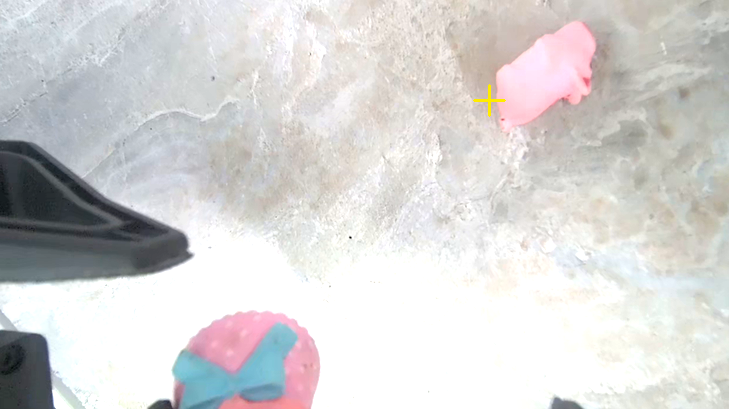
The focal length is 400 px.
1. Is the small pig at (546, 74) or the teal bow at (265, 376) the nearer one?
teal bow
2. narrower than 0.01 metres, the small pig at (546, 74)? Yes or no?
no
